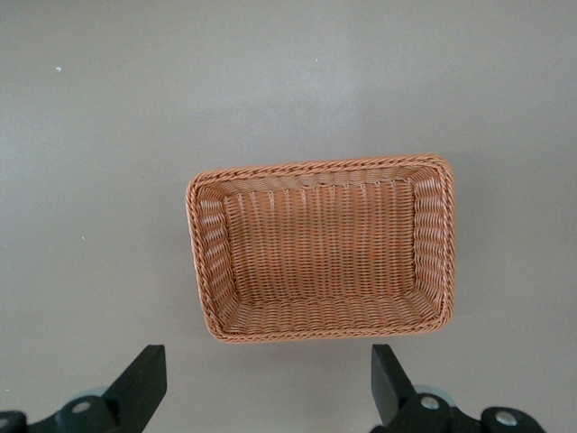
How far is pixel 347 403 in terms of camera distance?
0.551m

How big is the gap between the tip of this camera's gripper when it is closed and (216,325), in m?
0.342

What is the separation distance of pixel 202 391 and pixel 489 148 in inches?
22.22

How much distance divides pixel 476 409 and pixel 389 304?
23.8cm

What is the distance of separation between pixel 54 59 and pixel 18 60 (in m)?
0.051

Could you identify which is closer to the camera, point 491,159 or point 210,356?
point 491,159

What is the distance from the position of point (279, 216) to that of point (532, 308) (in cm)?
39.9

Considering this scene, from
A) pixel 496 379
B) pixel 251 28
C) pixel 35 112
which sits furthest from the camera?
pixel 496 379

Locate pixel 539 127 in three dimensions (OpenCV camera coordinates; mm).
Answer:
(335, -125, 467)

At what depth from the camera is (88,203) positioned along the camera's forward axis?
0.512m

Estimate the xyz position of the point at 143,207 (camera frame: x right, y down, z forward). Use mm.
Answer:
(-216, -20, 510)

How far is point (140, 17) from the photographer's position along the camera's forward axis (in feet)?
1.517

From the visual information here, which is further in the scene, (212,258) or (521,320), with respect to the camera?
(521,320)

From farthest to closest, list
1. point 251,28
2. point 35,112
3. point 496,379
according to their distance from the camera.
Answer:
1. point 496,379
2. point 35,112
3. point 251,28

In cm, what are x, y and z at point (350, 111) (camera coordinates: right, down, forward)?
(8.0, -14.8, 47.4)

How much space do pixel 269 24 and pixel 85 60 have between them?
25.7cm

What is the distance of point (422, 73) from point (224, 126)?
0.902 feet

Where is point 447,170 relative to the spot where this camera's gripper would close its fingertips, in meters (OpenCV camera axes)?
(0.200, -0.122, 0.257)

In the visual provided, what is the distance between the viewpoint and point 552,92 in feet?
1.503

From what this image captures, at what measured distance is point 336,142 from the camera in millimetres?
483

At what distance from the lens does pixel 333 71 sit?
0.465 metres

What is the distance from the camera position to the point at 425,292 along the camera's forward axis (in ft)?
1.612

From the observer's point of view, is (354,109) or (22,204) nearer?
(354,109)

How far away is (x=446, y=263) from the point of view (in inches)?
17.50

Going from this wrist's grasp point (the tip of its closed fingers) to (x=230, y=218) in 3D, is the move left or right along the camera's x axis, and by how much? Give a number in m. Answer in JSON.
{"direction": "left", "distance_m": 0.077}

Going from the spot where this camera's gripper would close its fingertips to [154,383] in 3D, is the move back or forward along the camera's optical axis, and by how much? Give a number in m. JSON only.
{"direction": "back", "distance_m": 0.025}

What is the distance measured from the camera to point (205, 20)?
1.508 feet
